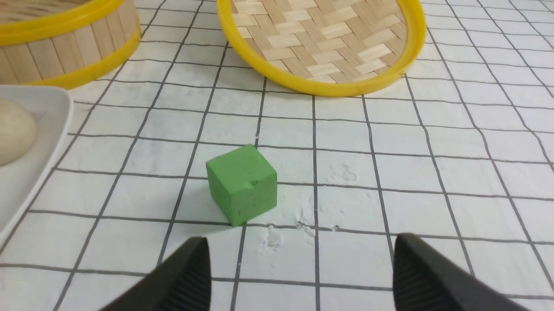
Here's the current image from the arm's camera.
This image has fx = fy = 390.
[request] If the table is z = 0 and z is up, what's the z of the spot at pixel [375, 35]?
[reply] 18 millimeters.
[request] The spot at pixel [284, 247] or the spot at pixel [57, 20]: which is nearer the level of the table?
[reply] The spot at pixel [284, 247].
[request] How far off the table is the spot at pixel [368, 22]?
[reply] 24 millimeters.
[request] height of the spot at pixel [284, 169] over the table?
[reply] 0 millimeters.
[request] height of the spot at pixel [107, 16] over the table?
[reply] 51 millimeters.
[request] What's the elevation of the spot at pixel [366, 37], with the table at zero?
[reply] 16 millimeters.
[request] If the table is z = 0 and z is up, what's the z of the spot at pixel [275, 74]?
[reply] 17 millimeters.
